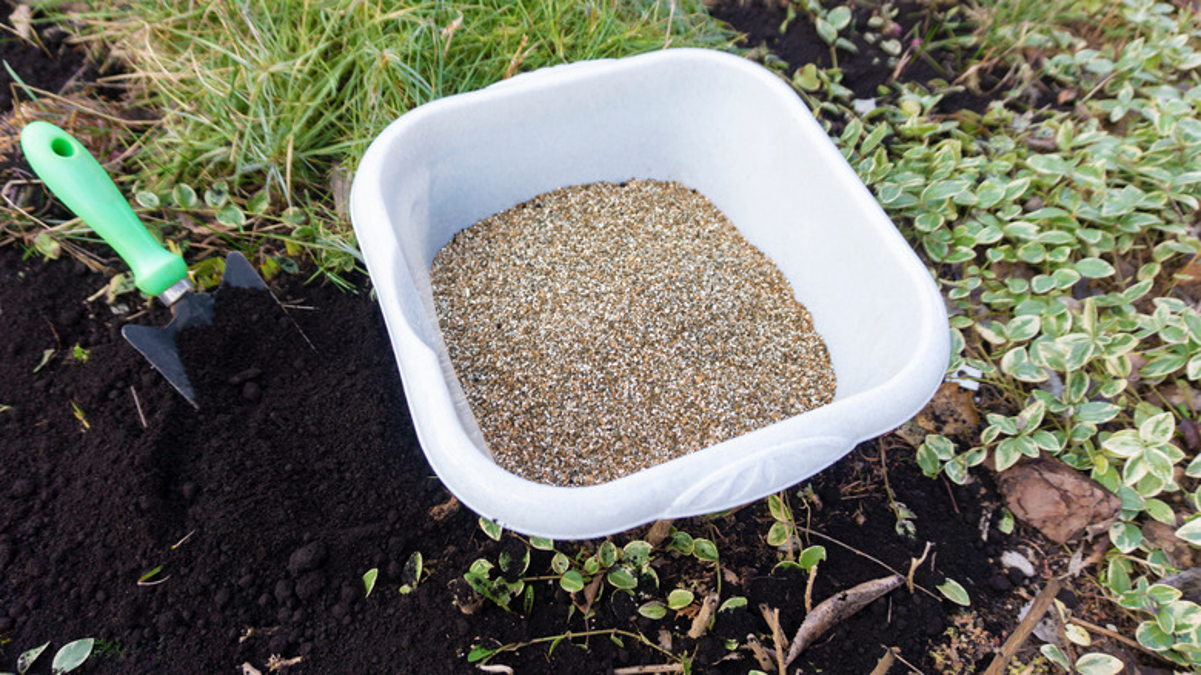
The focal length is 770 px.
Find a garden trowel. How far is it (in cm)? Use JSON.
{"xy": [130, 245], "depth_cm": 36.2}
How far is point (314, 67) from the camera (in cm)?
46.8
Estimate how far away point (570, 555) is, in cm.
36.3
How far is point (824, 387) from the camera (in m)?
0.40
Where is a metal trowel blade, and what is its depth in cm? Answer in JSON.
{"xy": [187, 318], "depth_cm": 39.6}
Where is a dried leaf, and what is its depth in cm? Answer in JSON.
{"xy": [1058, 500], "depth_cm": 38.1}
